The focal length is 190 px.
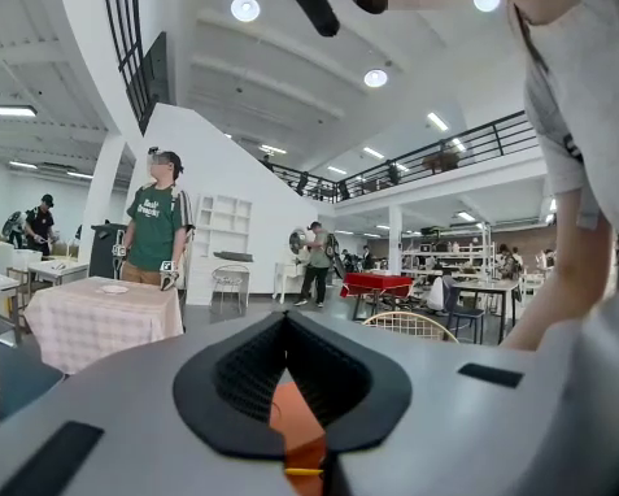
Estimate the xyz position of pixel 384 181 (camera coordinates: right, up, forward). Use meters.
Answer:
(2.153, 1.826, 5.182)

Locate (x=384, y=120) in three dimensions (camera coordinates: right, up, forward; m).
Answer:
(1.976, 3.114, 4.164)

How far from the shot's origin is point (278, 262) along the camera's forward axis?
3.759m

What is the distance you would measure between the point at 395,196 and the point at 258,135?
15.309 feet

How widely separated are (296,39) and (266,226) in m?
4.070

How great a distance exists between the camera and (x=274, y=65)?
3326mm

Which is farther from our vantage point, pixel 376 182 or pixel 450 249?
pixel 376 182

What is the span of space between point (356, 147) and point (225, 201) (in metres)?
4.085

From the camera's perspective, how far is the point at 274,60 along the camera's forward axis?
3.193 metres

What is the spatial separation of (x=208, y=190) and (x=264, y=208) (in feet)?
3.569

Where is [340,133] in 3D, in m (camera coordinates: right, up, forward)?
(1.009, 3.397, 5.236)

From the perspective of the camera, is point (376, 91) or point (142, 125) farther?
point (376, 91)

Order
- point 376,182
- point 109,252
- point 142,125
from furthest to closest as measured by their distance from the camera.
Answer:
1. point 376,182
2. point 142,125
3. point 109,252

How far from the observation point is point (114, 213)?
2.919m

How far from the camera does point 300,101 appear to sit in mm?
4450

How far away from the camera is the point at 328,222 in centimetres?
614.4

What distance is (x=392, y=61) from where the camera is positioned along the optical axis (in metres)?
3.118

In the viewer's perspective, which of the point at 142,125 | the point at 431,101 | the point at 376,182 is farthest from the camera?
the point at 376,182

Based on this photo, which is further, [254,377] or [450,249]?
[450,249]

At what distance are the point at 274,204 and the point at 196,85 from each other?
392.4 cm

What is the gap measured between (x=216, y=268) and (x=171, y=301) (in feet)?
6.450

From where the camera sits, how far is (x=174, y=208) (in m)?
1.234

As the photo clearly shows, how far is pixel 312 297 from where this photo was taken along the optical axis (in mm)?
3836
